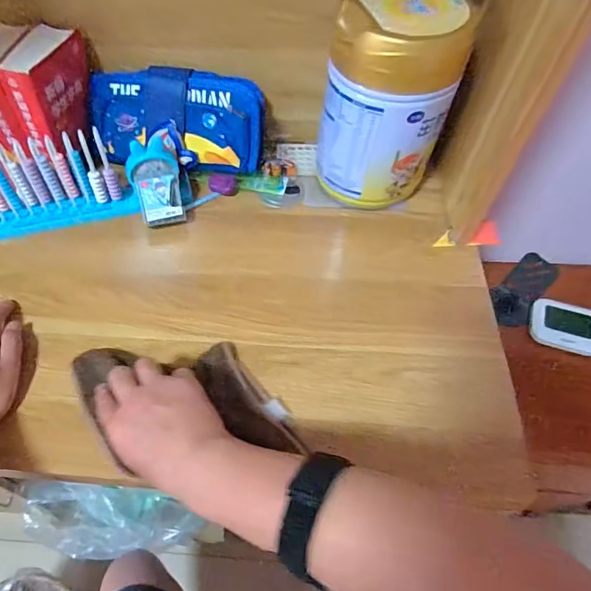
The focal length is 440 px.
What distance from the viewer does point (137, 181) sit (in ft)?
1.704

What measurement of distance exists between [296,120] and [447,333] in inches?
15.90

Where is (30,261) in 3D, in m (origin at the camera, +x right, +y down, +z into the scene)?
(-0.312, -0.039, 0.493)

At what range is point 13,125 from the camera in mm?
477

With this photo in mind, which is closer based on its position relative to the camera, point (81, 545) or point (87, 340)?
point (87, 340)

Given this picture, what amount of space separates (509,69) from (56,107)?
18.18 inches

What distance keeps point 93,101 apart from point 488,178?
45.4 cm

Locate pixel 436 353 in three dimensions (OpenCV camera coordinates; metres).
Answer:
(0.132, 0.058, 0.438)

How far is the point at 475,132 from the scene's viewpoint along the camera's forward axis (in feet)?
1.712

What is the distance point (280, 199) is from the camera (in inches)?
22.52

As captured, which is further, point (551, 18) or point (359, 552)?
point (551, 18)

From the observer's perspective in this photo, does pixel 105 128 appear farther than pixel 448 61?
Yes

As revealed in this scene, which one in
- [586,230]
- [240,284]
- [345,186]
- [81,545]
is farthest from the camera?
[586,230]

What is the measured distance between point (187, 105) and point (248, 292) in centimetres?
24.3

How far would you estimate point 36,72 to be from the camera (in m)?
0.454

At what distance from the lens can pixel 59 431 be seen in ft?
1.209

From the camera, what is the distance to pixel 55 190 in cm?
50.5

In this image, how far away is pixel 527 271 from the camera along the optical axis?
745 mm

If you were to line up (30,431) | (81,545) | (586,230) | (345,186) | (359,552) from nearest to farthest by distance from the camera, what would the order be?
1. (359,552)
2. (30,431)
3. (345,186)
4. (81,545)
5. (586,230)

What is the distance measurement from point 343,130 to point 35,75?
325 mm

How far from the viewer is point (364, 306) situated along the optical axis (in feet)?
1.576

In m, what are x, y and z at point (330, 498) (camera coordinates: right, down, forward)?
(0.019, 0.115, 0.241)

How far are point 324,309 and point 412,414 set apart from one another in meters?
0.139
